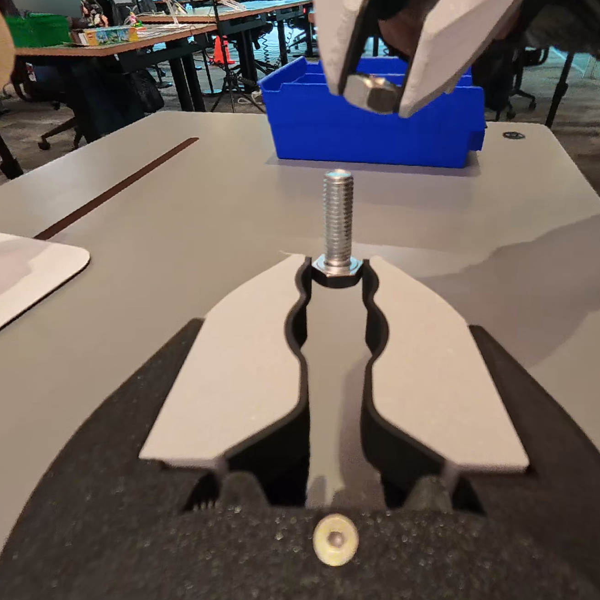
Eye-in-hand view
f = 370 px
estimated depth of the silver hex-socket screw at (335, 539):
53mm.
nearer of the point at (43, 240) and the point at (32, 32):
The point at (43, 240).
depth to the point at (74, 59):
2136mm.
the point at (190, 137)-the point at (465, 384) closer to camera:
The point at (465, 384).
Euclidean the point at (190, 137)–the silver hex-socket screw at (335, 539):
700mm.
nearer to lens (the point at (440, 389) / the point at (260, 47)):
The point at (440, 389).
